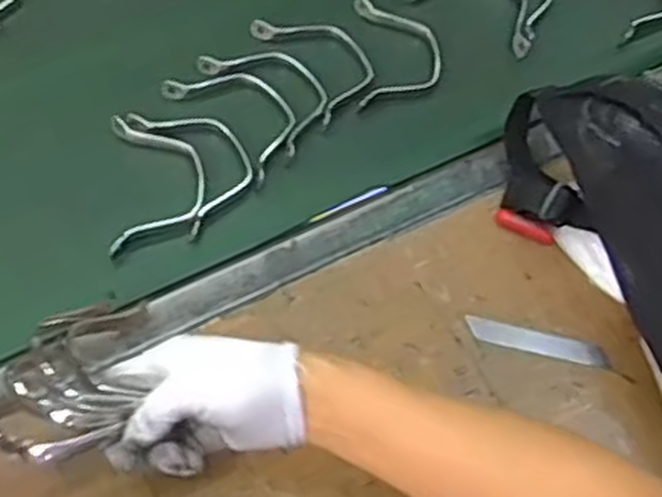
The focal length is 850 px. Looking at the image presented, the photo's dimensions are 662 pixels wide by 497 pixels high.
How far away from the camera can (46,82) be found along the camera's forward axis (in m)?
0.71

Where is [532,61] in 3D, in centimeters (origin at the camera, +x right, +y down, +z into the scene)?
(18.4, -17.4, 80.2)

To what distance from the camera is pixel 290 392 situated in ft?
1.60

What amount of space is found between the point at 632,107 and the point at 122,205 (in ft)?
1.30

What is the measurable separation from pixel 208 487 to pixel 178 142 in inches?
10.85

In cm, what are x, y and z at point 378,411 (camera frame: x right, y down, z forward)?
(2.6, 9.3, 49.3)

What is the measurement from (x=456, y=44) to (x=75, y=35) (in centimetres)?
34.1

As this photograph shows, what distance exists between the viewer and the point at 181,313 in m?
0.62

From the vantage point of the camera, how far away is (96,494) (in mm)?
548

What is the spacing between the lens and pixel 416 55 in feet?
2.51

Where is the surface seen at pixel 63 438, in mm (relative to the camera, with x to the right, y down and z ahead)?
(-159, 112, 492)

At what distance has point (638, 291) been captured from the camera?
1.995 feet

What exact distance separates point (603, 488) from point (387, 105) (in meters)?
0.38

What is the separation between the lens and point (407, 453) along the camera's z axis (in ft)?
1.63

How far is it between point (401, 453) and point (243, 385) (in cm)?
9.9

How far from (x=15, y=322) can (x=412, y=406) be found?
374 mm

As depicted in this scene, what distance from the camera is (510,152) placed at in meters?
0.71

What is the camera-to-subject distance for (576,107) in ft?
2.15
